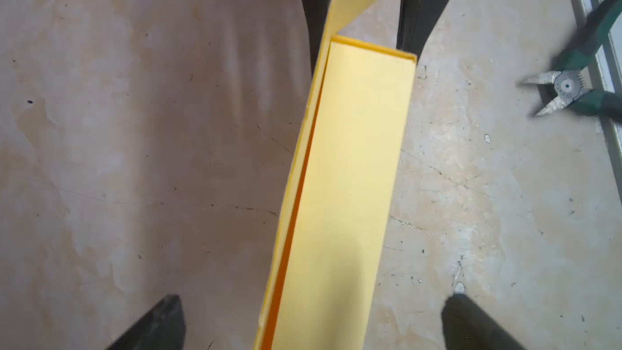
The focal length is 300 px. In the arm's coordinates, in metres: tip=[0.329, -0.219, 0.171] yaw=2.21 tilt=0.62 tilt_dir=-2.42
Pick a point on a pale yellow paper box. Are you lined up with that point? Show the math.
Pale yellow paper box: at (313, 320)
Going straight down, the gripper lands at: (317, 282)
Offset right in the picture: about -0.002 m
Offset up in the picture: about -0.015 m
Picture right, in the arm's axes = (cos(yaw), sin(yaw)) = (cos(2.21), sin(2.21)) = (-0.597, 0.803)
Picture up, in the arm's axes = (-sin(yaw), cos(yaw)) = (-0.803, -0.597)
Move = offset right * picture right + offset up * picture up = -0.002 * (-0.597, 0.803) + (-0.015) * (-0.803, -0.597) = (0.013, 0.007) m
Goal = tip + move = (0.329, -0.219) + (0.013, 0.007) = (0.342, -0.212) m
Distance to move = sqrt(0.013^2 + 0.007^2) = 0.015 m
Lined up (within 0.02 m)? 0.015 < 0.02, so yes
